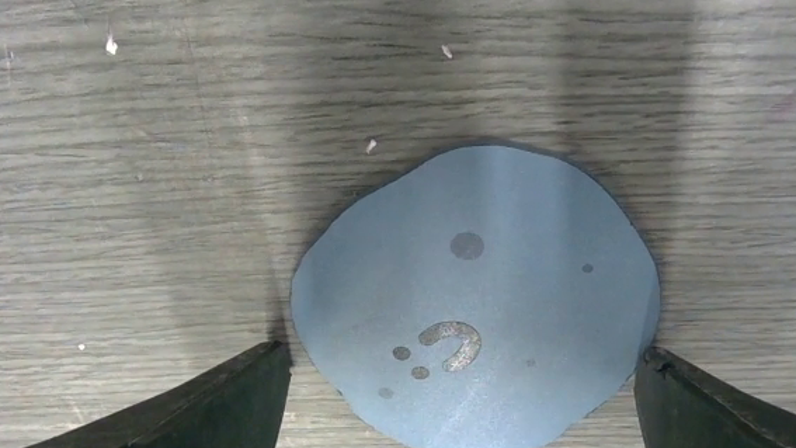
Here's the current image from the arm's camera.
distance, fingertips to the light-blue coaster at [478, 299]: 2.0 cm
